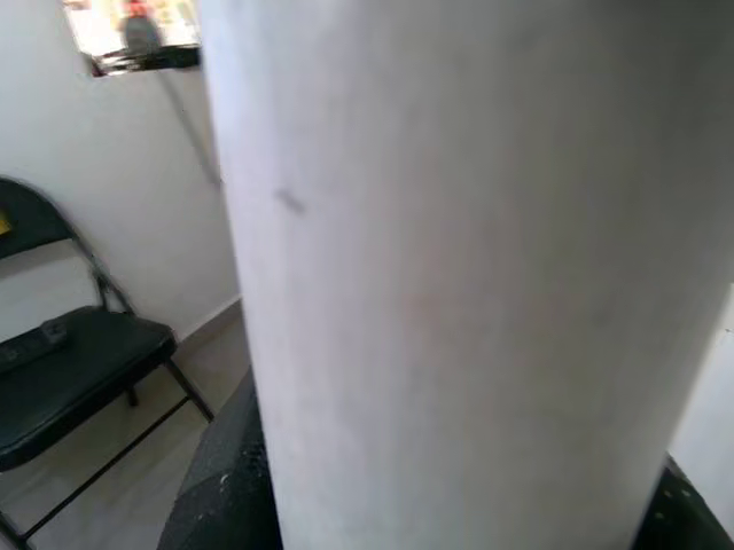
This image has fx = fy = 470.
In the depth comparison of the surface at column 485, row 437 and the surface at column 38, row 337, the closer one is the surface at column 485, row 437.
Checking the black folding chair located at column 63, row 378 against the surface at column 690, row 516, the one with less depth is the surface at column 690, row 516.
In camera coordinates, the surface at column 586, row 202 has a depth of 1.9 inches.
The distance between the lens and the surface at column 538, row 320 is 2.1 inches.
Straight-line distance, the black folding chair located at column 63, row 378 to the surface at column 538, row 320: 39.0 inches.
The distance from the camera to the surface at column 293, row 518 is 2.5 inches.
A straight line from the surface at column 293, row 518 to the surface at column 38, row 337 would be 42.8 inches long.
